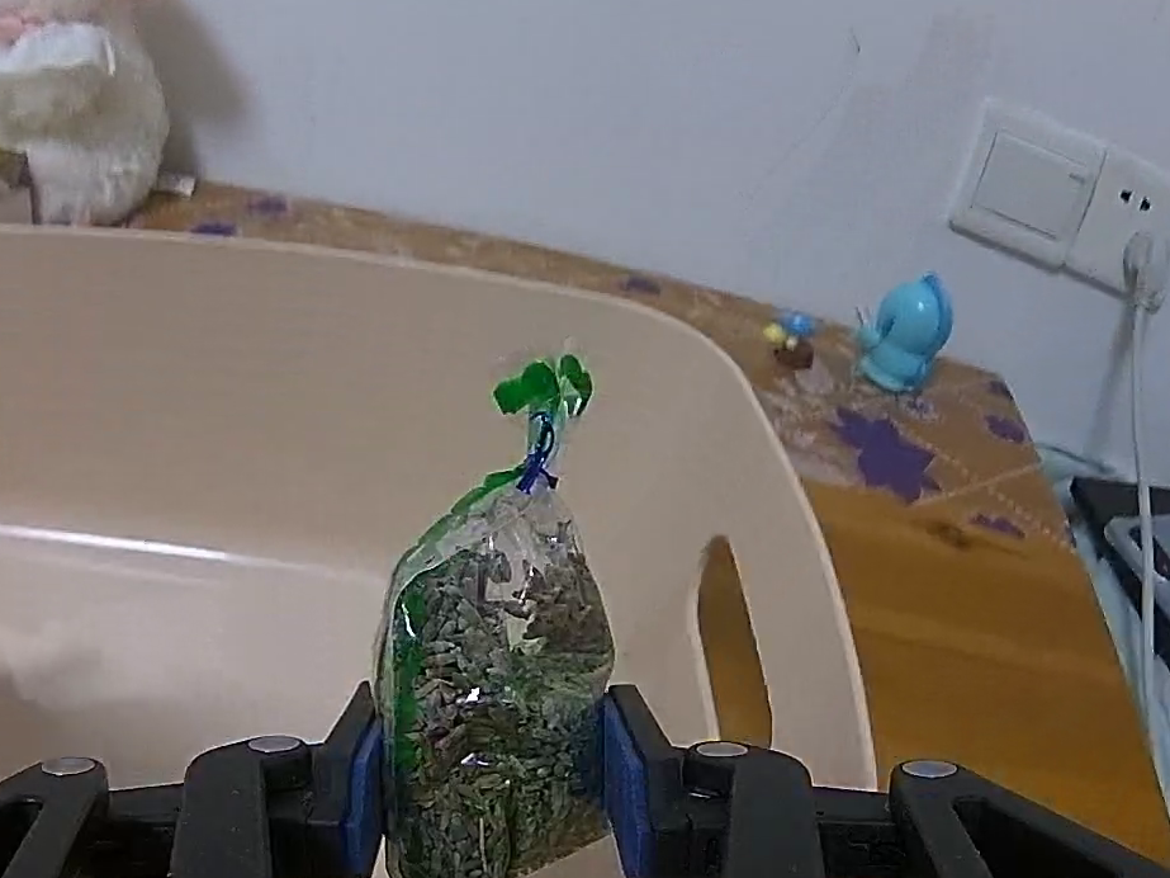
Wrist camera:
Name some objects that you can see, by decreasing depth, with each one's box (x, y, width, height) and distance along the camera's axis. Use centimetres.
- blue toy figurine: [858, 274, 95, 119], 50.3 cm
- white charging cable: [1123, 231, 47, 469], 49.8 cm

